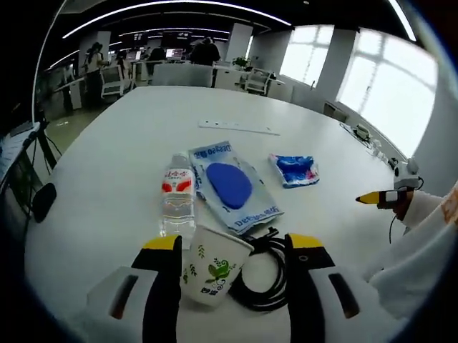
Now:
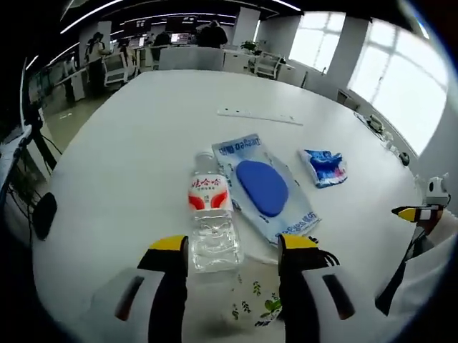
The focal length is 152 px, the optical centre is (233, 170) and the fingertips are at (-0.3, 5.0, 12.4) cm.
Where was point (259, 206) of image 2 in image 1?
[224, 200]
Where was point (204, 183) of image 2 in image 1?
[174, 174]
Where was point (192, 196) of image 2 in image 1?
[164, 183]
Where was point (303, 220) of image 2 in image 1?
[265, 212]
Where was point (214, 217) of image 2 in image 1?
[178, 198]
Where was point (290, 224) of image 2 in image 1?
[249, 215]
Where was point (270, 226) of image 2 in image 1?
[231, 215]
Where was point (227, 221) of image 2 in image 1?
[189, 202]
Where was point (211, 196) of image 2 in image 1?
[178, 183]
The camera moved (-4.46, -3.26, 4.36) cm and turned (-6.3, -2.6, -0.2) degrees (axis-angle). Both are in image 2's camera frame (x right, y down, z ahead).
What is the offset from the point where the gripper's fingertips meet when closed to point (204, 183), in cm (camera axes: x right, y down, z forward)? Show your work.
Match in image 1: (174, 174)
Lens distortion: small
With the camera's turn undone = (174, 174) rotated by (6.3, 2.6, 0.2) degrees = (182, 157)
Shift in y = 157 - 183 = -26 px
Pixels from centre = 157 - 170 = -13 px
Depth = (focal length * move down - pixels from centre * move ahead) / shift = (152 * (-3.26) - (-13) * 4.36) / (-26) = (-495.52 - (-56.68)) / (-26) = -438.84 / (-26) = 16.9 cm
Right of the camera = (x - centre x) * depth / focal length = (204 - 233) * 16.9 / 152 = -3.2 cm
Down from the camera = (y - centre y) * depth / focal length = (183 - 170) * 16.9 / 152 = 1.4 cm
From the fingertips = (right, down, depth) - fingertips = (-3.2, 1.4, 16.9) - (-0.3, 5.0, 12.4) = (-2.9, -3.6, 4.5) cm
Between the fingers? no
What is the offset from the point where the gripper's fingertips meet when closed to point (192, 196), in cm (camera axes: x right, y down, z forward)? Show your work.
Match in image 1: (164, 183)
Lens distortion: small
With the camera's turn undone = (164, 183) rotated by (6.3, 2.6, 0.2) degrees = (172, 166)
Shift in y = 166 - 196 = -30 px
Pixels from centre = 166 - 170 = -4 px
Depth = (focal length * move down - pixels from centre * move ahead) / shift = (152 * (-3.26) - (-4) * 4.36) / (-30) = (-495.52 - (-17.44)) / (-30) = -478.08 / (-30) = 15.9 cm
Right of the camera ~ -4.4 cm
Down from the camera ~ 2.9 cm
From the fingertips = (right, down, depth) - fingertips = (-4.4, 2.9, 15.9) - (-0.3, 5.0, 12.4) = (-4.1, -2.1, 3.5) cm
Between the fingers? no
